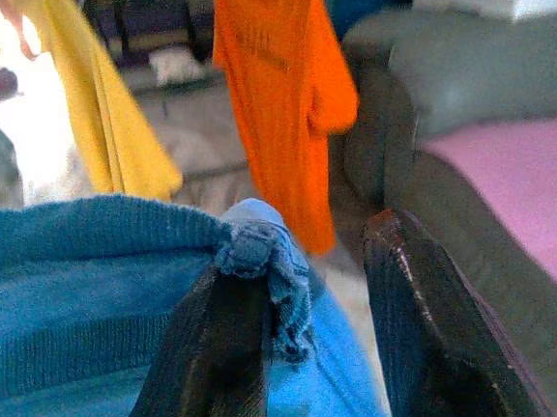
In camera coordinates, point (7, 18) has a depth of 27 in.
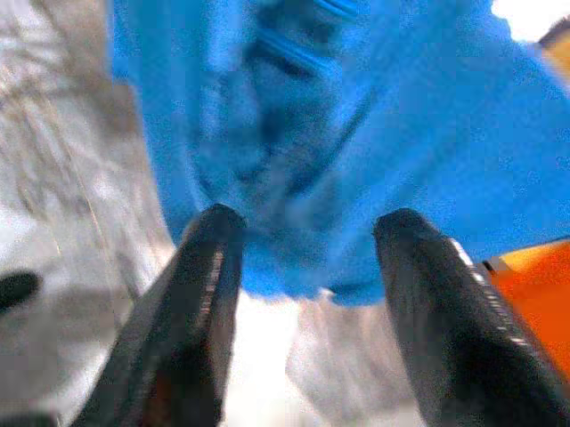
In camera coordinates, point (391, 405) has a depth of 35 in.
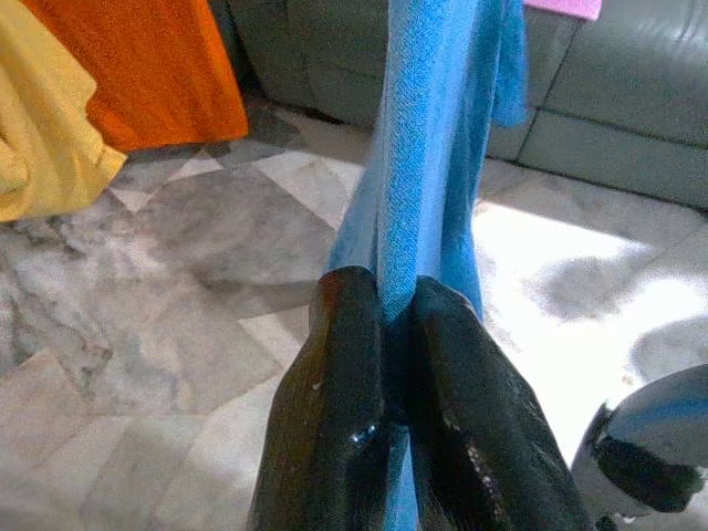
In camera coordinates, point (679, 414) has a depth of 14 in.
